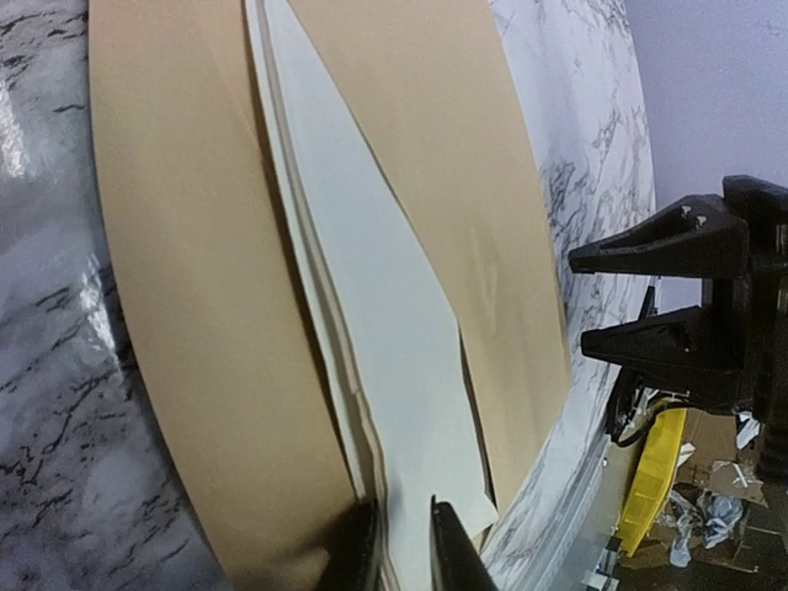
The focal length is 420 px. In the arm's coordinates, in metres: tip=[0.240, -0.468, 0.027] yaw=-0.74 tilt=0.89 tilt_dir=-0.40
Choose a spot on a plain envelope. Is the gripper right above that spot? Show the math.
Plain envelope: at (214, 320)
Where the gripper would land: (366, 499)
Offset right in the image ≈ -0.034 m
Offset up in the image ≈ 0.055 m
Image right, in the arm's axes = (cos(yaw), sin(yaw)) = (cos(-0.74), sin(-0.74)) = (0.738, -0.674)
Image up, in the arm's axes = (-sin(yaw), cos(yaw)) = (0.674, 0.738)
Move = offset right * image right + offset up * image up = -0.034 * (0.738, -0.674) + 0.055 * (0.674, 0.738) = (0.012, 0.064) m
Goal = tip + move = (0.240, -0.468) + (0.012, 0.064) = (0.252, -0.404) m
Length of the move = sqrt(0.012^2 + 0.064^2) = 0.065 m
Lined up (within 0.02 m)? 0.065 >= 0.02, so no
